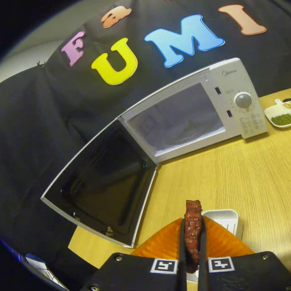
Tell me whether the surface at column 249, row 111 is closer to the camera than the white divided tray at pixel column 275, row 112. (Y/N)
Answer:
Y
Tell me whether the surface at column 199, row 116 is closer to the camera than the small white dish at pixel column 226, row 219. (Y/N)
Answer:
N
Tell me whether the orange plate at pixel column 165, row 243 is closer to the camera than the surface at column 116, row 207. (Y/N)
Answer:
Y
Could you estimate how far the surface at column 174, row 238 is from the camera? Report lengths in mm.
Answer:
about 90 millimeters
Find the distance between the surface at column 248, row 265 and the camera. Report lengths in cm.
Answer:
about 3.8 centimeters
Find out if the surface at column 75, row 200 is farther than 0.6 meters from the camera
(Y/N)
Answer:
N
